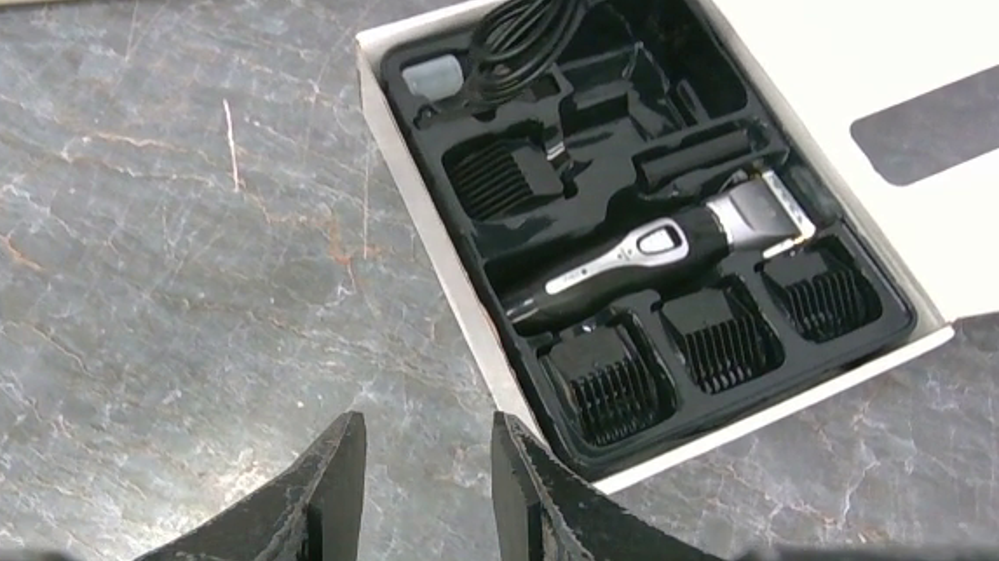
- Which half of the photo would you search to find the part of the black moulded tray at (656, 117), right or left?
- Right.
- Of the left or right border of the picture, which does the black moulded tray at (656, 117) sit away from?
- Left.
